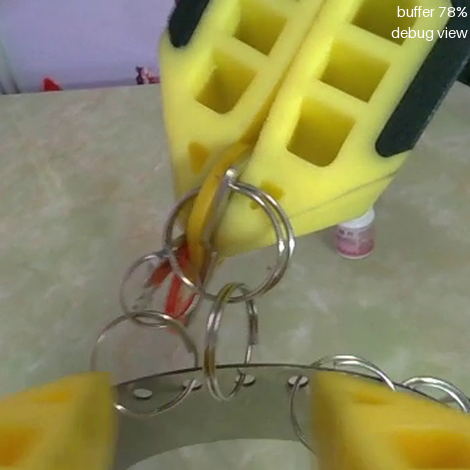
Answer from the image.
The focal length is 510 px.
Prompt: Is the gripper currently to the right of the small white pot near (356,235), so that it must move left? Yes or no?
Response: No

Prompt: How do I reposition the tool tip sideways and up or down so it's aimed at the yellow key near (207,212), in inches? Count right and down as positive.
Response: [+0.0, -1.0]

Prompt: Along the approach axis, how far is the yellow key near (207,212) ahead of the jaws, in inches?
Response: 0.6

